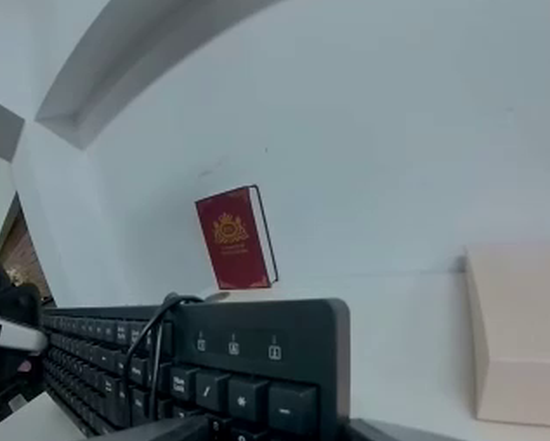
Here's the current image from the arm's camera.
- Depth estimate for the spot at pixel (353, 254), please.
A) 0.494 m
B) 0.308 m
C) 0.792 m
- A) 0.494 m
- Which sits further from the lens, the spot at pixel (391, 117) or the spot at pixel (275, 433)?
A) the spot at pixel (275, 433)
B) the spot at pixel (391, 117)
- B) the spot at pixel (391, 117)
- I'd like the distance from the camera to the spot at pixel (382, 202).
A) 0.456 m
B) 0.132 m
C) 0.302 m
D) 0.200 m
- A) 0.456 m
- Estimate how far from the lens the spot at pixel (457, 210) is.
A) 0.244 m
B) 0.396 m
- B) 0.396 m
- At what distance from the camera does the spot at pixel (453, 252) appear?
A) 0.404 m
B) 1.610 m
C) 0.641 m
D) 1.015 m
- A) 0.404 m
- Compute the depth of the spot at pixel (311, 342) in camera coordinates.
A) 0.056 m
B) 0.089 m
- B) 0.089 m
- Please determine how far apart the spot at pixel (275, 433) and the spot at pixel (453, 252) are.
A) 0.449 m
B) 2.264 m
C) 0.770 m
D) 1.320 m
- A) 0.449 m
